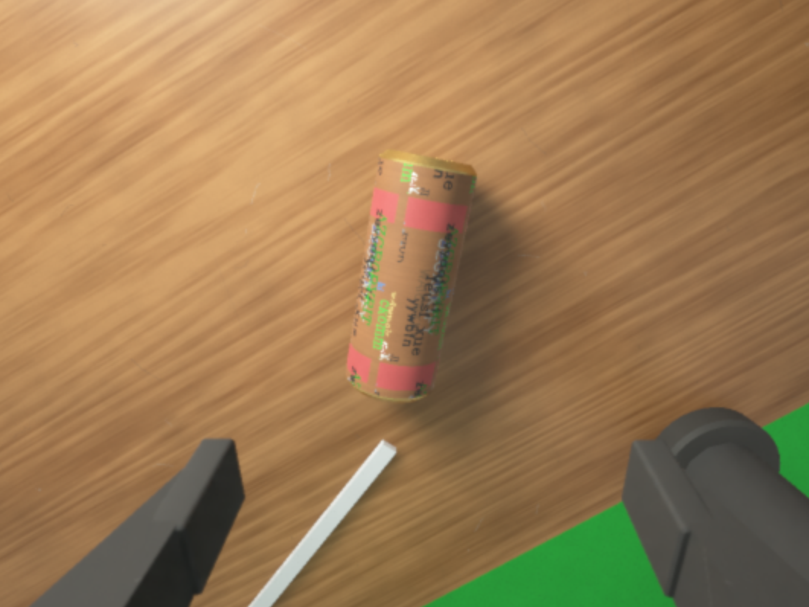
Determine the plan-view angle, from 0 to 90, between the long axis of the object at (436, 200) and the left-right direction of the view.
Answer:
80 deg
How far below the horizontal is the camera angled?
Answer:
72 deg
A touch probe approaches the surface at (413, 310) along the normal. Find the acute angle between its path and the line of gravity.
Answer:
8 deg
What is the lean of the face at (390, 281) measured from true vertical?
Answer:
66 deg
